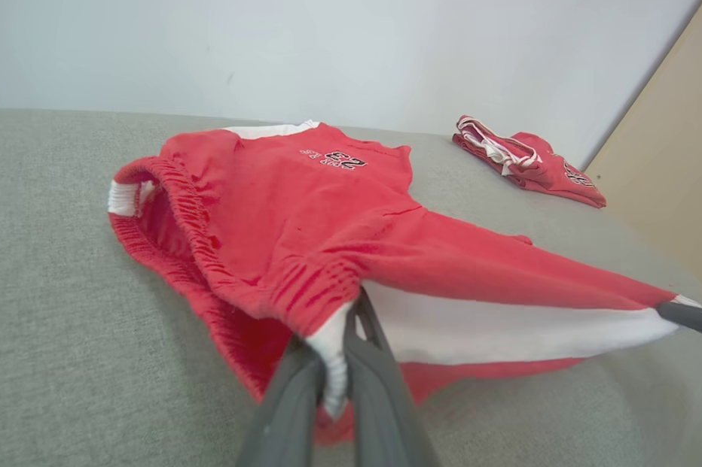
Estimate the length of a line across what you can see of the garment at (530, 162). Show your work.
Physical size ~ 25.1 cm
Opposite edges: (461, 117), (599, 207)
Apparent size = sqrt((599 - 461)**2 + (207 - 117)**2) = 165 px
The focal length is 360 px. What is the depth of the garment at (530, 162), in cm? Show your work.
Distance = focal length * physical size / apparent size = 360 * 25.1 / 165 = 54.8 cm
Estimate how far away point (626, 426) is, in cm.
24.2
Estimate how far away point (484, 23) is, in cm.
68.6
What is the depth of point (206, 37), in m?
0.48
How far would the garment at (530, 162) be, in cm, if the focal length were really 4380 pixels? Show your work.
Distance = focal length * physical size / apparent size = 4380 * 25.1 / 165 = 666.3 cm
